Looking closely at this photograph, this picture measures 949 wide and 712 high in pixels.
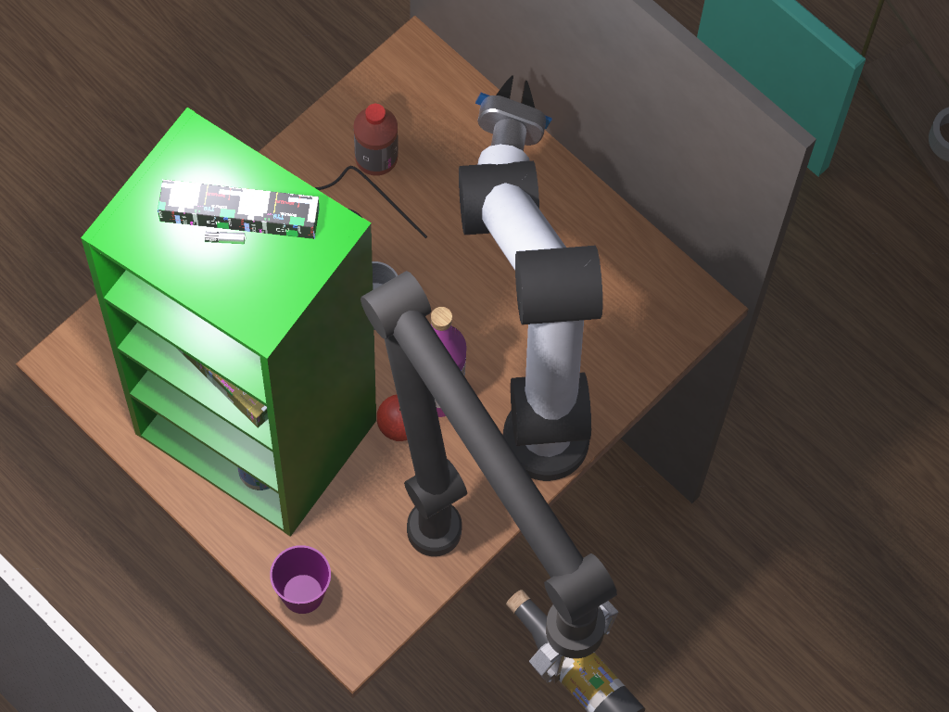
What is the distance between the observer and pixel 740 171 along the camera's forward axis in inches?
143.88

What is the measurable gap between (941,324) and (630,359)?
4.018 feet

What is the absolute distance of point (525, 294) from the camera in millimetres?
3437

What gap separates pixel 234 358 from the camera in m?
3.35

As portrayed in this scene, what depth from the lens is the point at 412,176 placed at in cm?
404.7

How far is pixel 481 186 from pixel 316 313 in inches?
19.94

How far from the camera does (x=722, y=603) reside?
474.5 centimetres

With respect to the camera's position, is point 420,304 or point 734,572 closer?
point 420,304

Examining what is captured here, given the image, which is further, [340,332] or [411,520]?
[411,520]

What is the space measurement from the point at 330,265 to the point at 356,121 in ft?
2.57

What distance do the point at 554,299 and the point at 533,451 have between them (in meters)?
0.45

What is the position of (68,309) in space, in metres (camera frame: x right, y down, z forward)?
(-0.780, -0.090, 4.933)

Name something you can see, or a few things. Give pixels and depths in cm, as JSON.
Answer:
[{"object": "bottle", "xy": [578, 671], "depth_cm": 340.2}, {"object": "battery", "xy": [224, 237], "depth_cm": 321.1}]

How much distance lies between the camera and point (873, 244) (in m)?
5.03

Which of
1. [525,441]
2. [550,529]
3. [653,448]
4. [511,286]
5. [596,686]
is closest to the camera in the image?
[550,529]

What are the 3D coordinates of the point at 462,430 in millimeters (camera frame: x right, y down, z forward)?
(-14, 93, 3209)

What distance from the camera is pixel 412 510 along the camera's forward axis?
3804 mm

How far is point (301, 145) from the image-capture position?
4063 millimetres
